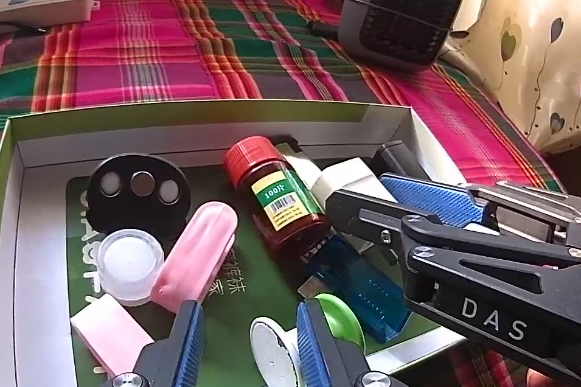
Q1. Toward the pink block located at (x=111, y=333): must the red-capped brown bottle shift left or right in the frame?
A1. left

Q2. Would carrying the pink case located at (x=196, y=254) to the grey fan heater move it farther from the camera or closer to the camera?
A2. farther

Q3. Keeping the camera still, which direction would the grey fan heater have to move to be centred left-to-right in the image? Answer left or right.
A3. left

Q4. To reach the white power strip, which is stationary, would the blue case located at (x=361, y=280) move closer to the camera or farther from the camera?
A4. farther

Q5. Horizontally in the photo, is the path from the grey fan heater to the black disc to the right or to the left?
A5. left

